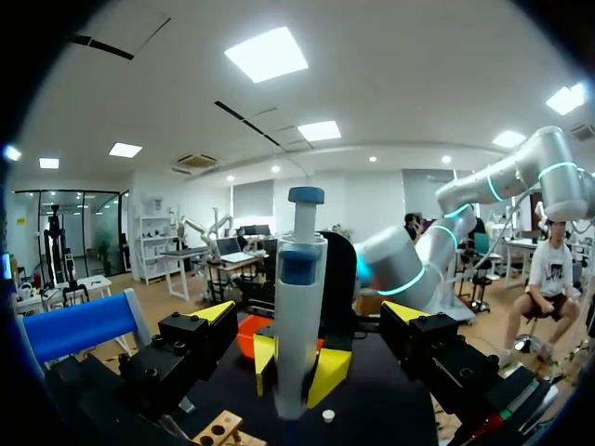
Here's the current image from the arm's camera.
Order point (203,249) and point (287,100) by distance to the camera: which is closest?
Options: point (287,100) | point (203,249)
point (287,100)
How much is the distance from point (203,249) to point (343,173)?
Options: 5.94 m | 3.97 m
3.97 m
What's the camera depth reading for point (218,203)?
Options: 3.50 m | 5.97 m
5.97 m
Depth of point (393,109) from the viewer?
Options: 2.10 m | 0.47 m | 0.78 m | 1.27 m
2.10 m
